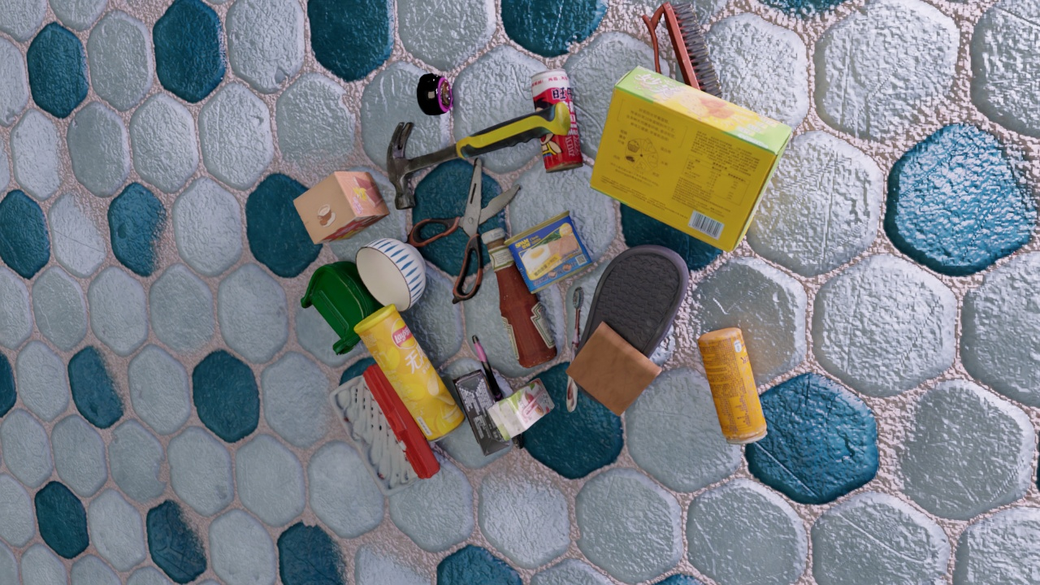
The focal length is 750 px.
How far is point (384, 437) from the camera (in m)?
1.17
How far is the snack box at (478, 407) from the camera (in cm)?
111.5
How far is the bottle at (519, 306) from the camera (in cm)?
108.3
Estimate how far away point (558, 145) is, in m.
1.00
